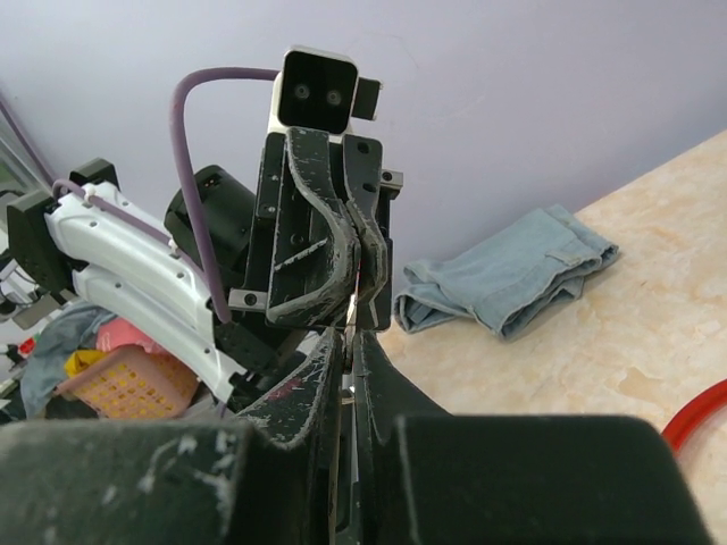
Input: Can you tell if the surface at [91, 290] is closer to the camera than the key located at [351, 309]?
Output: No.
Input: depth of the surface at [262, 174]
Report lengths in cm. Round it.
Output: 22 centimetres.
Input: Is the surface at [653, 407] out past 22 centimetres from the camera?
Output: Yes.
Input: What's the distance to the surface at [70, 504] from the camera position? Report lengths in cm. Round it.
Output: 3 centimetres.
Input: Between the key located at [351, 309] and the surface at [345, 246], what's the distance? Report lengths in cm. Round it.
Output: 3 centimetres.
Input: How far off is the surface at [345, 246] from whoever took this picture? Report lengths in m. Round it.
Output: 0.15 metres.
